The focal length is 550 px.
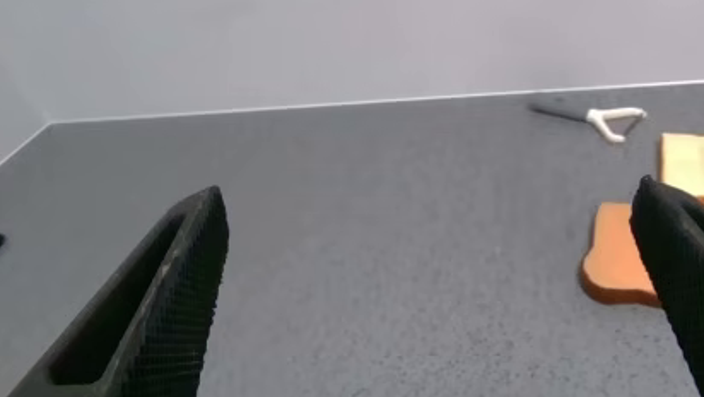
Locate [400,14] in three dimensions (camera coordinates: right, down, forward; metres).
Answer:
(0.067, -0.246, 0.748)

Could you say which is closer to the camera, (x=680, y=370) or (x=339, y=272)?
(x=680, y=370)

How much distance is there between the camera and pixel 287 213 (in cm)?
70.1

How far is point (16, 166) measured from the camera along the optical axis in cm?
103.2

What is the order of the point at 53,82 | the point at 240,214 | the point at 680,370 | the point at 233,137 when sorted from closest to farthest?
1. the point at 680,370
2. the point at 240,214
3. the point at 233,137
4. the point at 53,82

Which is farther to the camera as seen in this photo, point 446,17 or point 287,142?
point 287,142

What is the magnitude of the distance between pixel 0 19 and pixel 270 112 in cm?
50.6

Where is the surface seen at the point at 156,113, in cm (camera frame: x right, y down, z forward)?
(-35.1, -15.2, 102.6)

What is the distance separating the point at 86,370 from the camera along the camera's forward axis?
8.0 cm

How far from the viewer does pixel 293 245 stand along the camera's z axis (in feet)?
2.13

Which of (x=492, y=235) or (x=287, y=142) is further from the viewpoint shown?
(x=287, y=142)

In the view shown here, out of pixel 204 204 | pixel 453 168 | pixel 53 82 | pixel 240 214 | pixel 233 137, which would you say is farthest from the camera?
pixel 53 82

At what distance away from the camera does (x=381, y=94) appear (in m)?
0.84

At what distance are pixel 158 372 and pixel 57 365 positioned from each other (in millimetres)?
13

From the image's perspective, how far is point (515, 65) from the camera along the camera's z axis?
2.431 feet

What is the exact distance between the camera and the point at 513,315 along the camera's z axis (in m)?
0.49

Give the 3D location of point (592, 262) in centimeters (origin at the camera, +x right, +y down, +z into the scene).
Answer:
(21.5, 5.7, 47.9)

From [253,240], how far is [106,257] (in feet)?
0.69

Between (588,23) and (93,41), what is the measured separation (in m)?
0.78

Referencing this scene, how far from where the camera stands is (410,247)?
592 millimetres

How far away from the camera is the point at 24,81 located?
1083 mm

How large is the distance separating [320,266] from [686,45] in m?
0.51

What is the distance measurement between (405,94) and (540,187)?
0.29 metres
